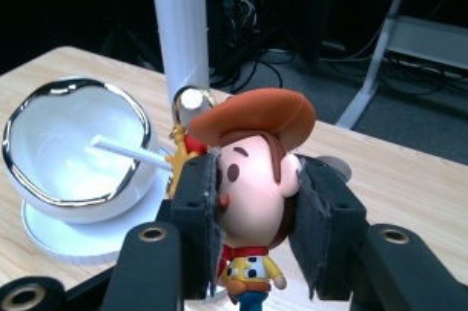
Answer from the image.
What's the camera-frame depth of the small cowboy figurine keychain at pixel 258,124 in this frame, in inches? 3.9 in
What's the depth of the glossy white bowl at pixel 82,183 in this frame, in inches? 13.5 in
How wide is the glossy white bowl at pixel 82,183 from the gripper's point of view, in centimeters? 13.1 cm
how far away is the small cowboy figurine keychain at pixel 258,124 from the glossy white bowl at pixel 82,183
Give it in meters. 0.293 m
